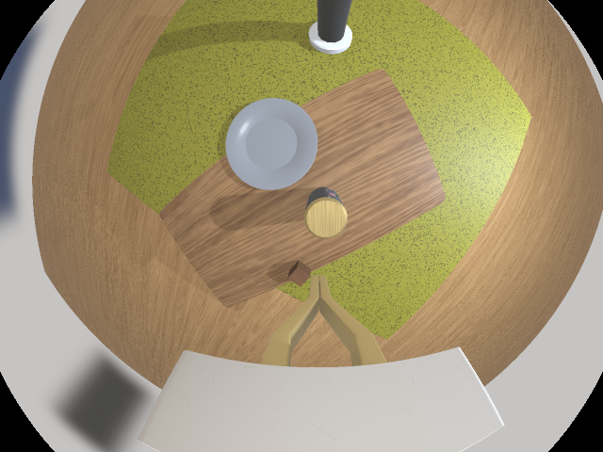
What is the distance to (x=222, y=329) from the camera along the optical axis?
5.050 ft

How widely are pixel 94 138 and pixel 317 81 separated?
2.088 m

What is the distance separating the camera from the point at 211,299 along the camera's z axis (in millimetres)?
1440

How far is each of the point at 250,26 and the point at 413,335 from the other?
2.079 meters

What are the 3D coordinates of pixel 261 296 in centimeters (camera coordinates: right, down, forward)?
(-27.9, 48.9, 138.0)

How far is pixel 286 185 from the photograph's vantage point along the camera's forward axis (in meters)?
0.406

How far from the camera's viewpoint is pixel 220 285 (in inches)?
20.32

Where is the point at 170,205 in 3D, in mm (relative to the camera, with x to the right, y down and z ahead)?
(-334, -51, 455)

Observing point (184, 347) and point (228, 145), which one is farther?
point (184, 347)

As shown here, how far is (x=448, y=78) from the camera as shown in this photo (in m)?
0.308

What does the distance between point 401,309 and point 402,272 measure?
0.125 metres

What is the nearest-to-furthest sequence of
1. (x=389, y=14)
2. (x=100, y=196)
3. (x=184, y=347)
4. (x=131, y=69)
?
(x=389, y=14) < (x=131, y=69) < (x=100, y=196) < (x=184, y=347)

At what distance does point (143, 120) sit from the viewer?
38.7 cm

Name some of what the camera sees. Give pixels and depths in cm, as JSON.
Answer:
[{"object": "can", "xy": [325, 214], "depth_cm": 30.8}, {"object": "cube", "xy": [300, 273], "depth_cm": 44.2}, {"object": "plate", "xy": [271, 143], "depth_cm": 39.2}]

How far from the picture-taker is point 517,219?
103.9 cm

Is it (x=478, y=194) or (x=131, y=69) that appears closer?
(x=478, y=194)

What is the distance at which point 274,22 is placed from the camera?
302 millimetres

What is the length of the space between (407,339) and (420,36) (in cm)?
193.9
